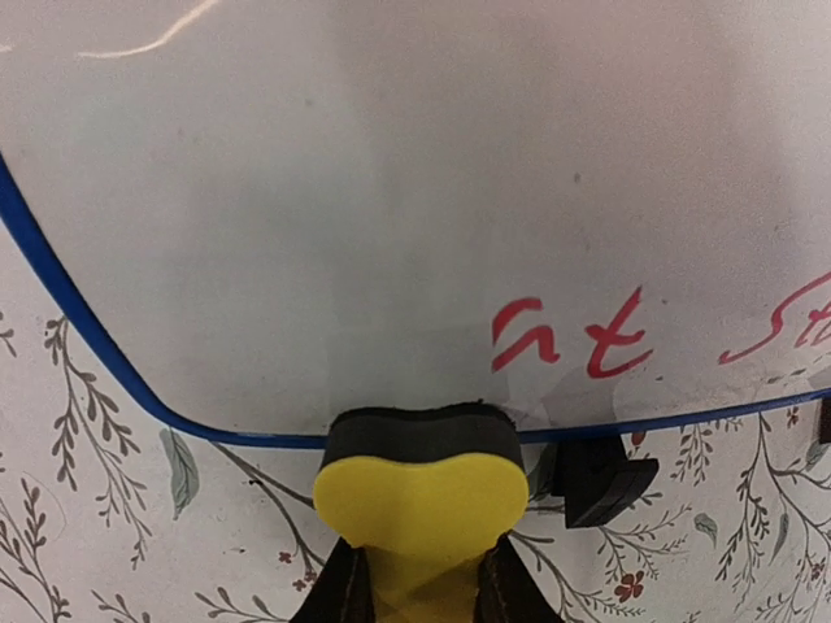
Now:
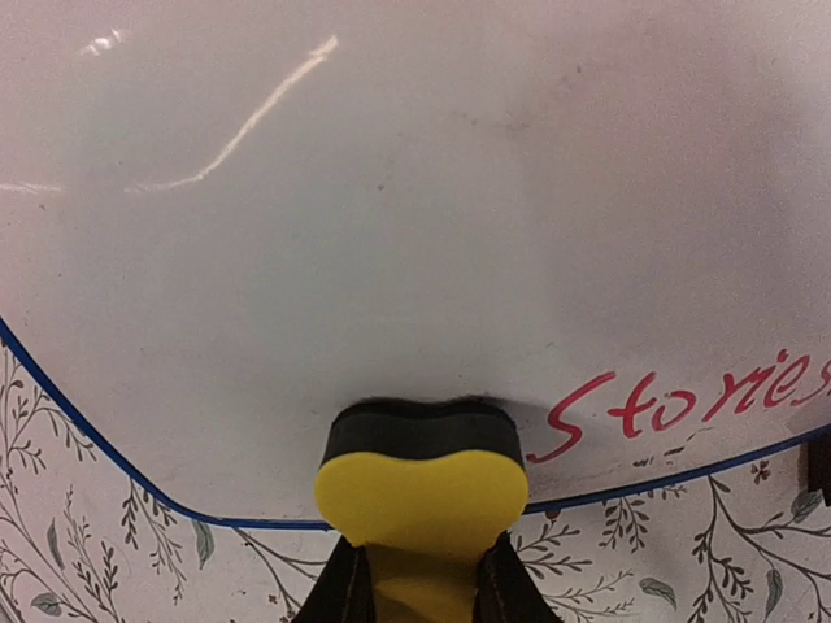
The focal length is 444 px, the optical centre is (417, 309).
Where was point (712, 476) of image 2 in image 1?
[761, 414]
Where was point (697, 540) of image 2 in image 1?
[742, 477]
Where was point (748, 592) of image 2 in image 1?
[766, 533]
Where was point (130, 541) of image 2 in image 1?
[65, 479]
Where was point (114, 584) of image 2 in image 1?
[41, 540]
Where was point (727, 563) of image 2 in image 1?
[758, 503]
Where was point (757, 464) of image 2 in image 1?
[791, 408]
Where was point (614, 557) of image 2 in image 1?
[680, 490]
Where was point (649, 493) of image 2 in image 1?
[716, 424]
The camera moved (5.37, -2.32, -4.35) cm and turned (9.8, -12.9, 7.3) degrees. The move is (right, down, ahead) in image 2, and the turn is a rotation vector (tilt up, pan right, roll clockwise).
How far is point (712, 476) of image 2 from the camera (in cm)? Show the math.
In image 1: (761, 414)
Lens distortion: too large to triangulate
Depth by eye ≈ 13.8 cm
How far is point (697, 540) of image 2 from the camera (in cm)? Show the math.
In image 1: (742, 477)
Lens distortion: too large to triangulate
Depth by eye ≈ 13.3 cm
